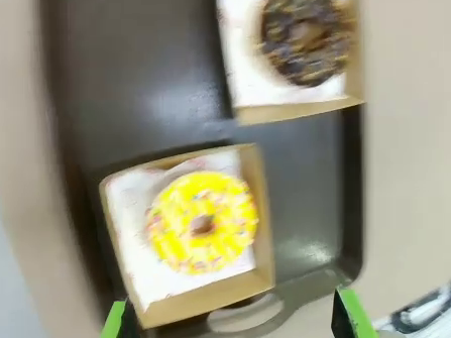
<question>how wide would u say the yellow donut is
Report lengths in inches.</question>
<answer>Approximately 3.7 in.</answer>
<question>How far away does the yellow donut sit from the point where this was shot, in inches?</question>
<answer>Approximately 12.3 in.</answer>
<question>Depth to the dark tray at (136,75), please. Report lengths in inches.</question>
<answer>Approximately 11.4 in.</answer>
<question>Estimate the distance from the camera to the cardboard box at (231,291). Report lengths in inches.</question>
<answer>Approximately 13.7 in.</answer>
